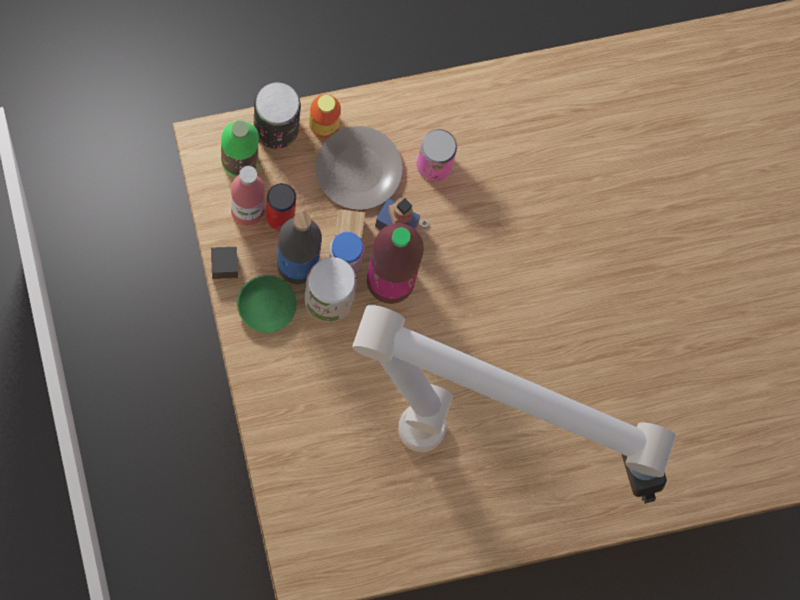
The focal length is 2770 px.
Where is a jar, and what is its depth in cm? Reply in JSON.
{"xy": [277, 115], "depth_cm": 494.1}
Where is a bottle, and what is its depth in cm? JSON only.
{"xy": [239, 147], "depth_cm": 491.7}
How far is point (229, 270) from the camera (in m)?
4.97
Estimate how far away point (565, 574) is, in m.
5.60
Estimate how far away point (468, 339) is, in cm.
502.0
